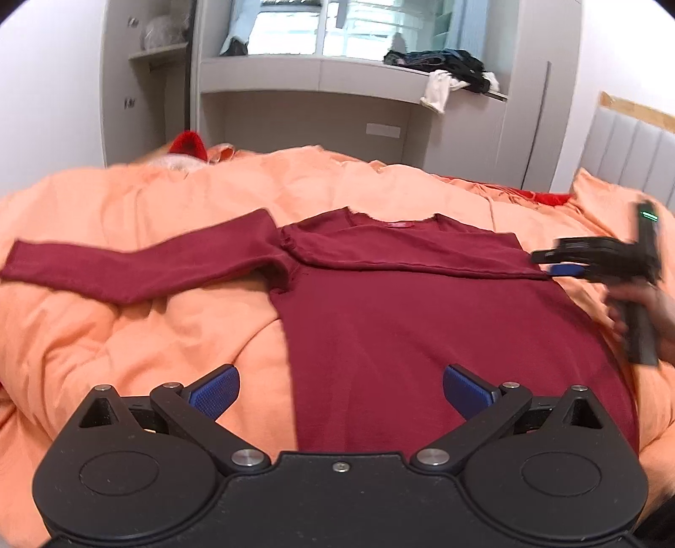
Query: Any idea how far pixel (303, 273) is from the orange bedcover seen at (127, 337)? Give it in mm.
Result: 229 millimeters
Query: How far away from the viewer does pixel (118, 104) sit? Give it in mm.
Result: 1294 millimeters
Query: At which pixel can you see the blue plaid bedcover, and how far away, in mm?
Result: blue plaid bedcover not visible
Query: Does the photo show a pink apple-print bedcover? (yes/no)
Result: no
